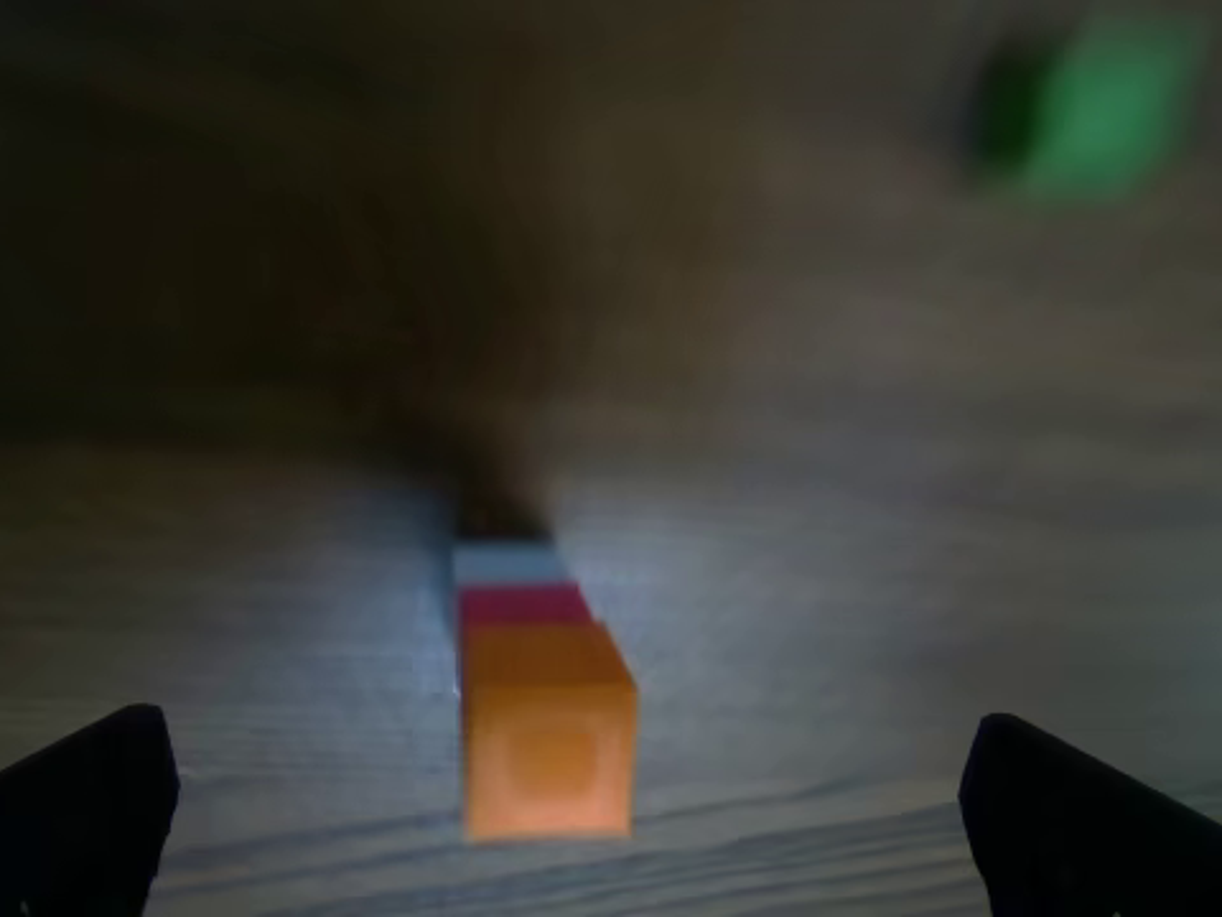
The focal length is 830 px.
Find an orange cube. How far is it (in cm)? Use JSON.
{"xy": [543, 734], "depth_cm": 13.0}
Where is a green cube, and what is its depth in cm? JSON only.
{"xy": [1085, 103], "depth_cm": 18.0}
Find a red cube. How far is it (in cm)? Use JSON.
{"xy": [523, 607], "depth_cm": 16.6}
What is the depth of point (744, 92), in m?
0.19
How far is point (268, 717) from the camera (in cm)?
20.2
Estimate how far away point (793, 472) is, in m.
0.21
